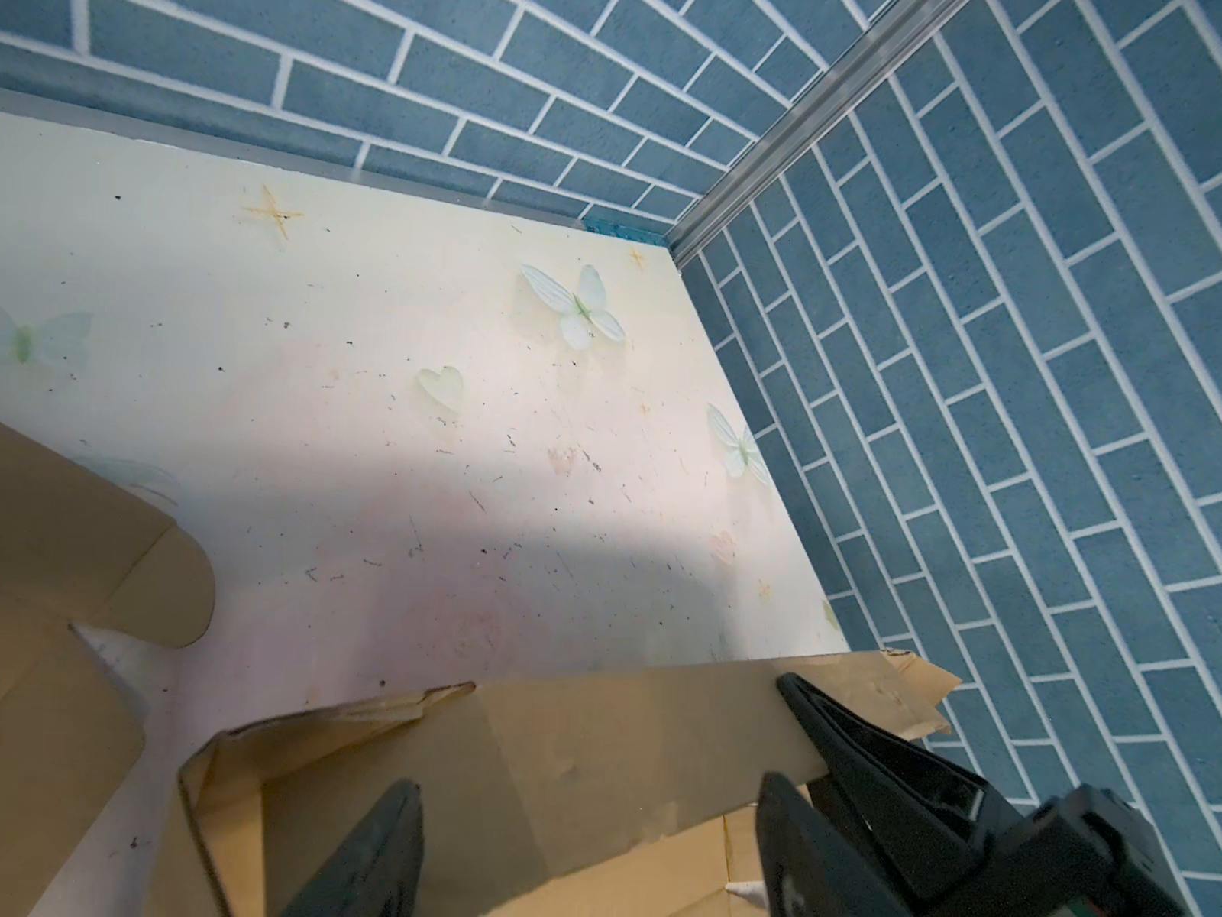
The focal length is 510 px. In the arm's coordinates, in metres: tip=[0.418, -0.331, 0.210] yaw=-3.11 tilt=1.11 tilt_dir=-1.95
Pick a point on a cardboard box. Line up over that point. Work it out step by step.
Cardboard box: at (586, 781)
Going straight down, the gripper lands at: (497, 800)
Gap right in the image ≈ 0.026 m
Gap up in the image ≈ 0.003 m
Image right, in the arm's axes = (cos(yaw), sin(yaw)) = (cos(-3.11), sin(-3.11)) = (-1.000, -0.032)
Image up, in the arm's axes = (-sin(yaw), cos(yaw)) = (0.032, -1.000)
Move = gap right · image right + gap up · image up = 0.026 · (-1.000, -0.032) + 0.003 · (0.032, -1.000) = (-0.026, -0.004) m
Goal = tip + move = (0.418, -0.331) + (-0.026, -0.004) = (0.392, -0.335) m
Length of the move = √((-0.026)² + (-0.004)²) = 0.026 m
Lined up before moving (within 0.02 m)? 0.026 ≥ 0.02, so no
